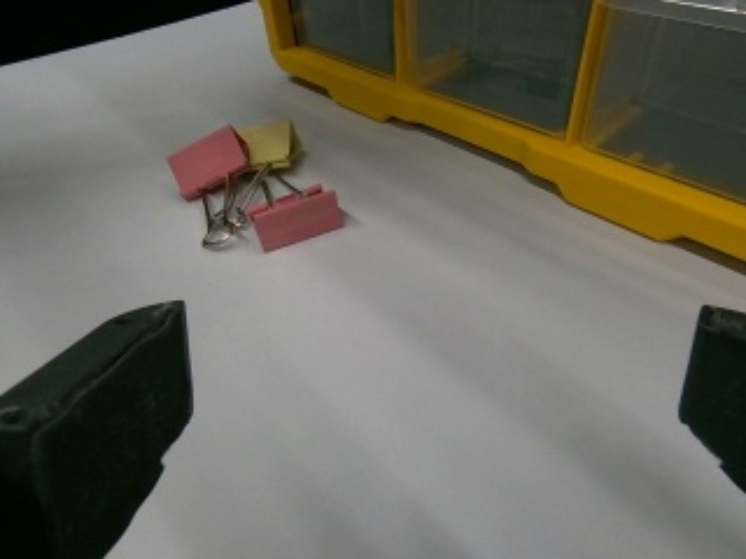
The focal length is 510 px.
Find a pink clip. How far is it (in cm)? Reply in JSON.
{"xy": [210, 159], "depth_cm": 27.8}
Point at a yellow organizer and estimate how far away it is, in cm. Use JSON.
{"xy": [688, 110], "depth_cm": 20.7}
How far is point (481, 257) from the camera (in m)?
0.23
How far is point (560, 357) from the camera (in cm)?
18.9
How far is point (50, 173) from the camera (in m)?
0.33
